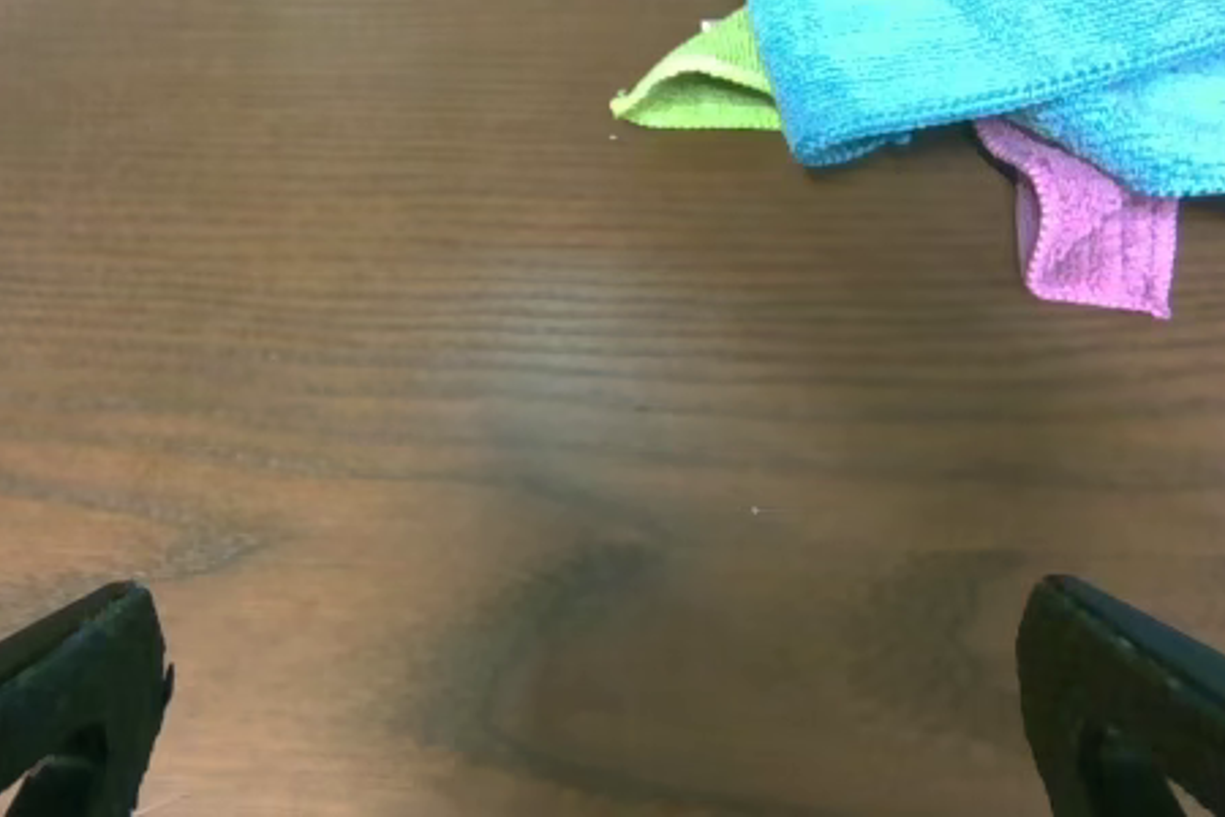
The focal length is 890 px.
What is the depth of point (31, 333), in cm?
21.0
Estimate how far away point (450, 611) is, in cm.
18.1
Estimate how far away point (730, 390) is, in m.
0.208
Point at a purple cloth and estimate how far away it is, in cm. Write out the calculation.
Position in the image: (1095, 230)
Edges: (1037, 293), (1096, 170)
Size in pixels = sqrt((1096 - 1037)^2 + (293 - 170)^2) = 136 px
Actual size ≈ 3.3 cm
Distance from the camera = focal length * actual size / size in pixels = 890 * 3.3 / 136 = 21.6 cm
